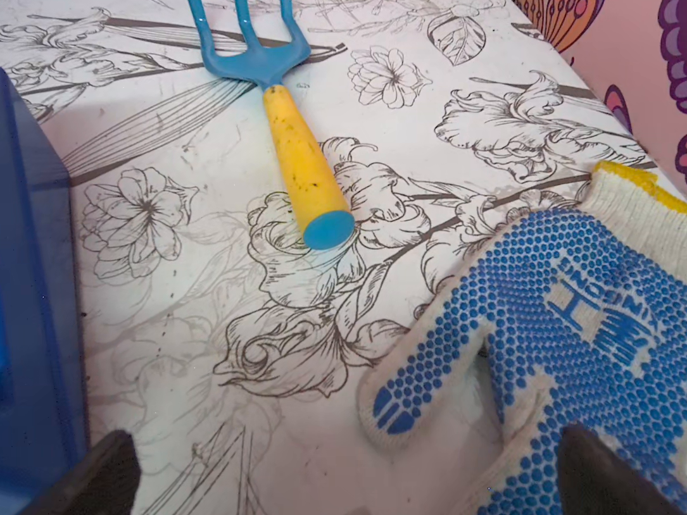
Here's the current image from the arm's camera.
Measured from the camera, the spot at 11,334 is 5.2 inches away.
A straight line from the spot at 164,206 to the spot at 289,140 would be 2.8 inches long.
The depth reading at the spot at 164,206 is 8.4 inches.
